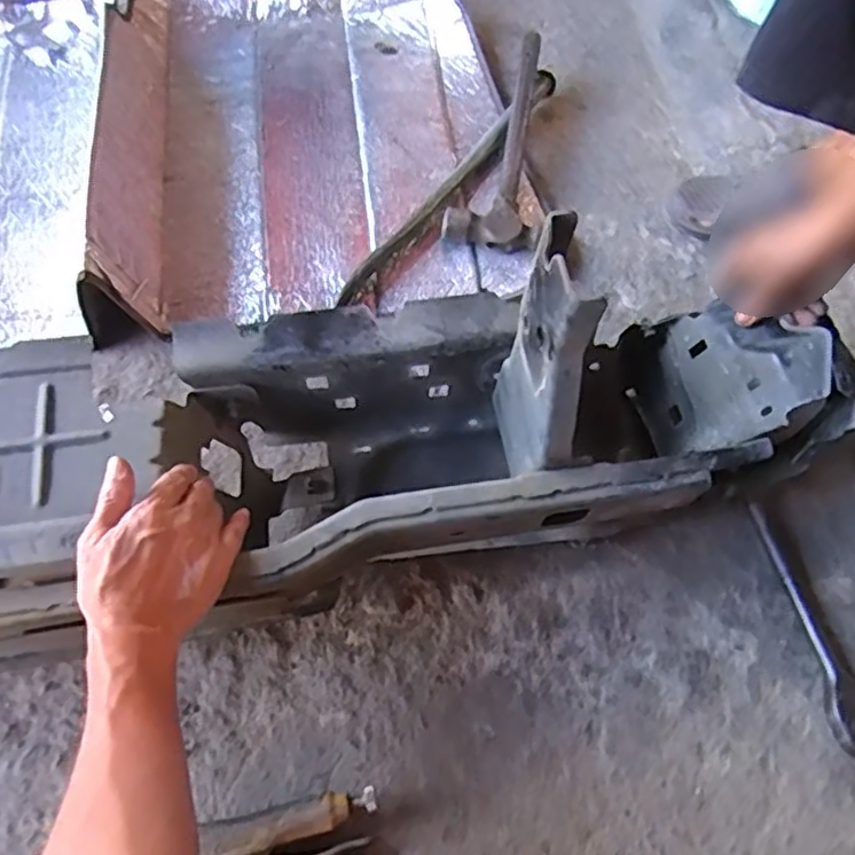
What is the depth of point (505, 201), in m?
0.89
